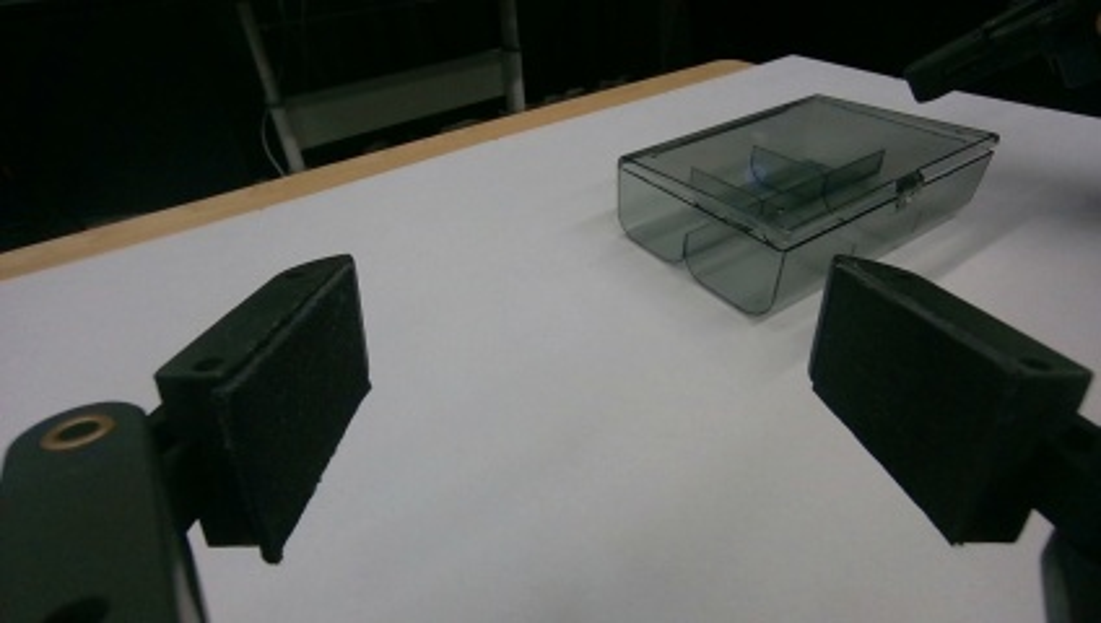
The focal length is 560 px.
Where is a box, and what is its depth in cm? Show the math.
Position in the image: (824, 177)
Endpoints: (650, 248), (996, 138)
Apparent span = sqrt((996 - 650)**2 + (248 - 138)**2) = 363 px
Physical span ~ 20.9 cm
Depth = focal length * physical span / apparent span = 560 * 20.9 / 363 = 32.2 cm
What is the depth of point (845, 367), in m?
0.096
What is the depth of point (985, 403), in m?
0.069
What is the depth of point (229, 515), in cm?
7.0
